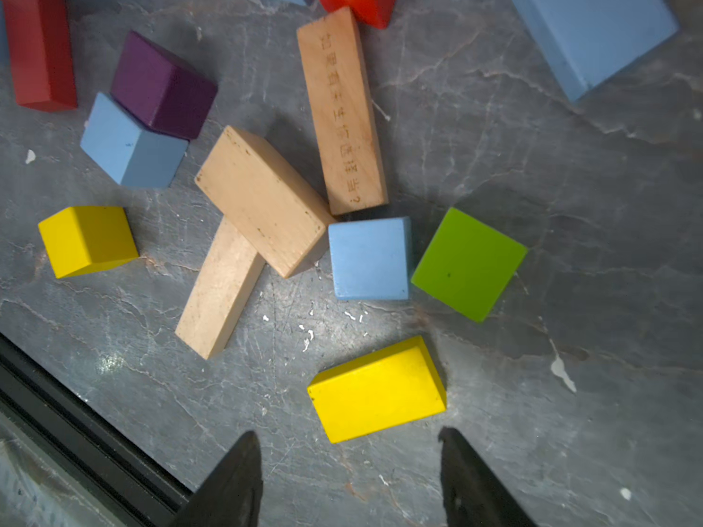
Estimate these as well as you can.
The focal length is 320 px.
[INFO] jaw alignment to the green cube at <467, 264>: Right 4 cm, then up 4 cm.
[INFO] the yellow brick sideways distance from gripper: Right 1 cm.
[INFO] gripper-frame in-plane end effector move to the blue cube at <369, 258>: Right 1 cm, then up 3 cm.
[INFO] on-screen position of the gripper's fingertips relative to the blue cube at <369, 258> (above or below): Below.
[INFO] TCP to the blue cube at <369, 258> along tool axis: 5 cm.
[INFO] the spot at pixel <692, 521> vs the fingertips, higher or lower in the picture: Lower.
